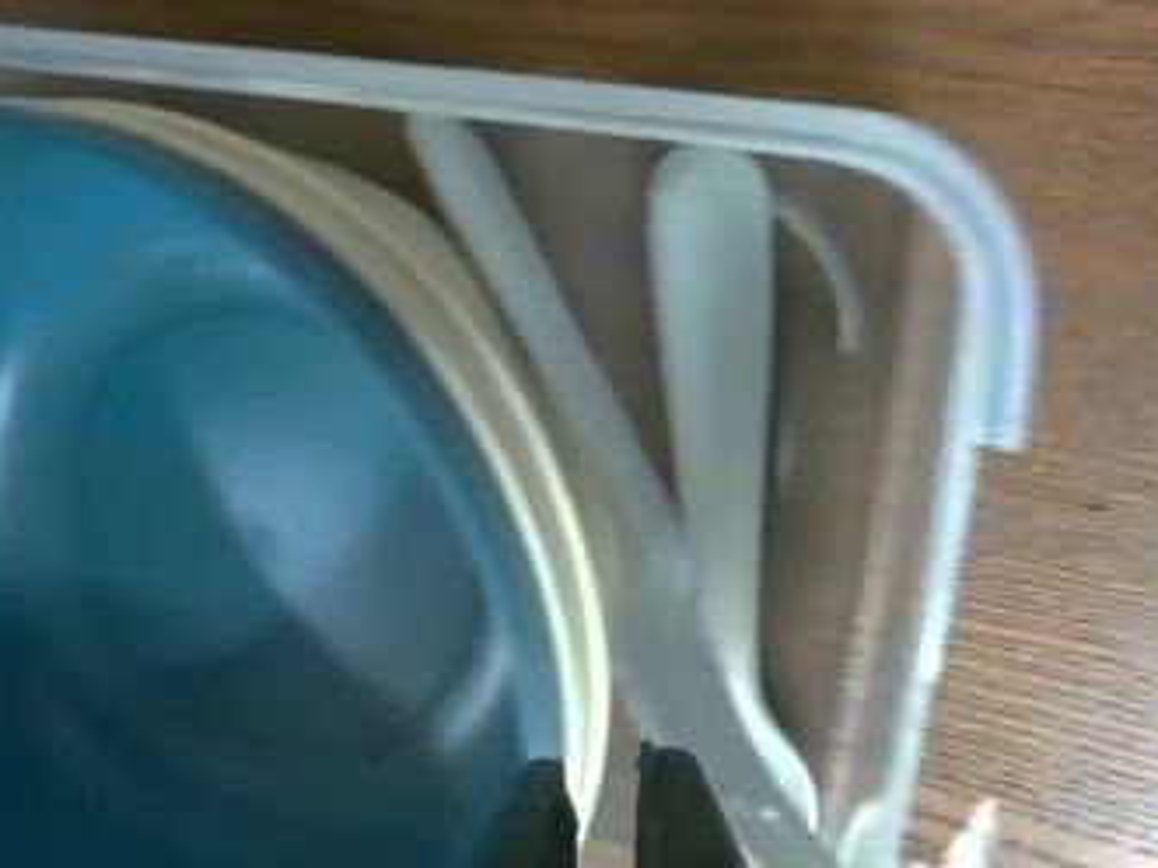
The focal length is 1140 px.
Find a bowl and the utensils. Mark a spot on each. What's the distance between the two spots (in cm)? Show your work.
Bowl: pixel (61, 512), depth: about 23.8 cm
Utensils: pixel (708, 407), depth: about 21.0 cm
Offset across the image: about 13.4 cm
Depth offset = 23.8 - 21.0 = 2.8 cm
Distance = sqrt(offset across the image^2 + depth offset^2) = sqrt(13.4^2 + 2.8^2) = 13.7 cm
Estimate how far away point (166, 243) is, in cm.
21.6
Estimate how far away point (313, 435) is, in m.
0.230
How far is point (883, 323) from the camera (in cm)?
20.6
